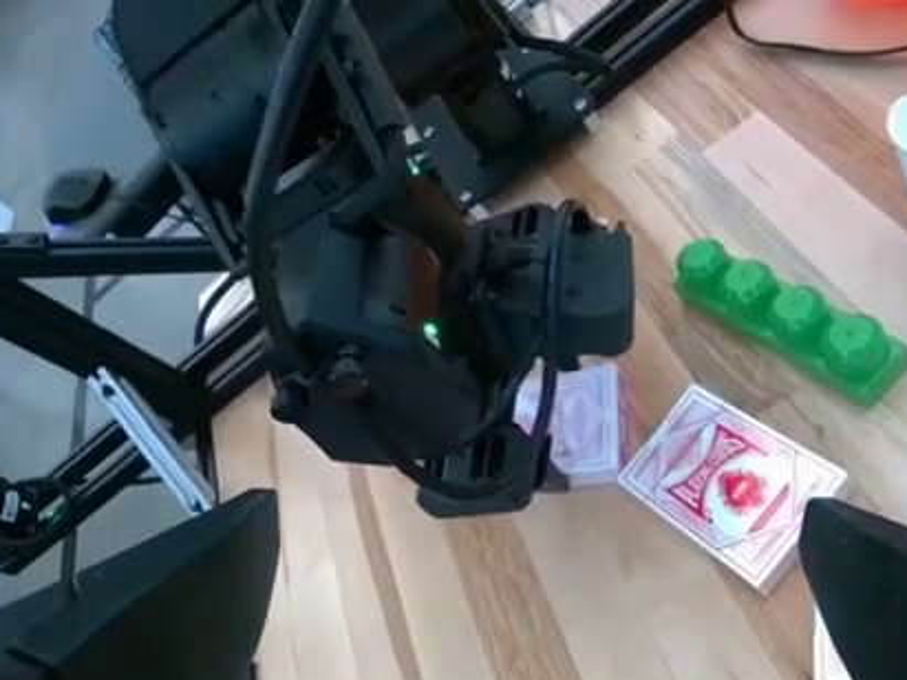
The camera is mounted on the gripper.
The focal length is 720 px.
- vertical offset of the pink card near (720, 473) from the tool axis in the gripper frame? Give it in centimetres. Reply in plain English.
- The up/down offset of the pink card near (720, 473) from the tool axis, in the end effector's frame, is 10.1 centimetres down.
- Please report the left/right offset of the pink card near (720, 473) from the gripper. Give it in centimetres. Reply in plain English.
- Compared with the fingertips, the pink card near (720, 473) sits off to the side by 10.8 centimetres right.
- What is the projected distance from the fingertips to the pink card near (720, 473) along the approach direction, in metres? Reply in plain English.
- The approach-axis offset between the TCP and the pink card near (720, 473) is 0.220 metres.
